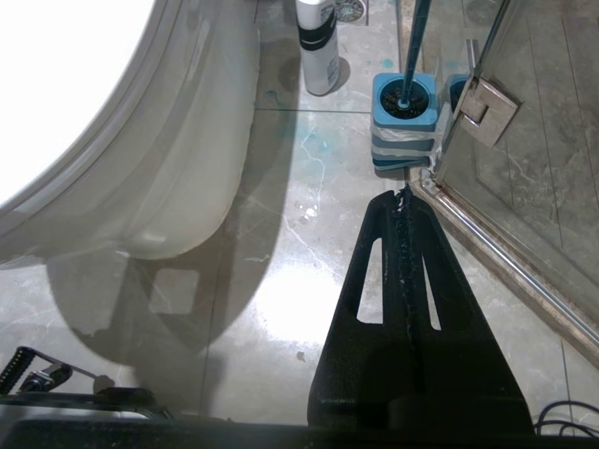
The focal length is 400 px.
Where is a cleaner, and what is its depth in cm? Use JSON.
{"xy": [317, 50], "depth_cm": 71.9}
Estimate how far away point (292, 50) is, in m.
0.890
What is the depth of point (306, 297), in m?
0.683
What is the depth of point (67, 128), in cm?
24.3
